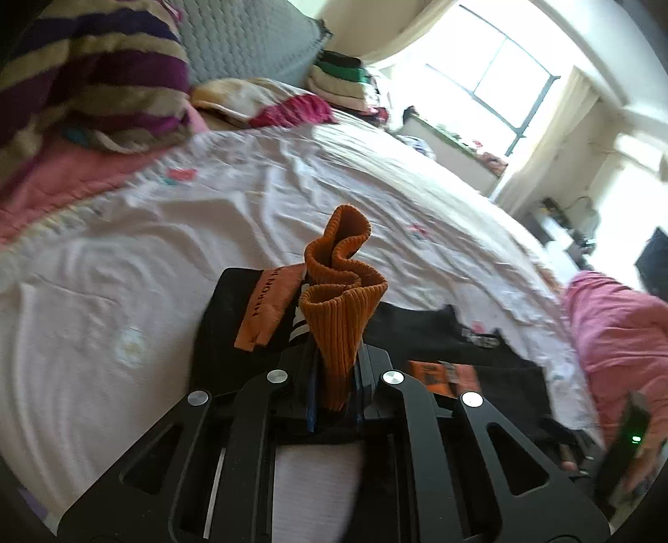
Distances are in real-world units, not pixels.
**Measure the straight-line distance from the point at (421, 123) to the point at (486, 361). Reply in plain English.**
Estimated: 274.1cm.

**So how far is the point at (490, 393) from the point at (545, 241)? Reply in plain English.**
Close to 309.4cm.

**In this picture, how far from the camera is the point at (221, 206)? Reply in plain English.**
29.5cm.

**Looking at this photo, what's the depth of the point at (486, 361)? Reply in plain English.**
Its depth is about 33.0cm.

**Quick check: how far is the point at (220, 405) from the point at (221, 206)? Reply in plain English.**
About 27.9cm apart.

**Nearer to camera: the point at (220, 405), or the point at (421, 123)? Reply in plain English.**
Pretty sure it's the point at (220, 405).

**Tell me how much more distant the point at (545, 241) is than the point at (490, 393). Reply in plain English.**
Around 201.1cm, I think.

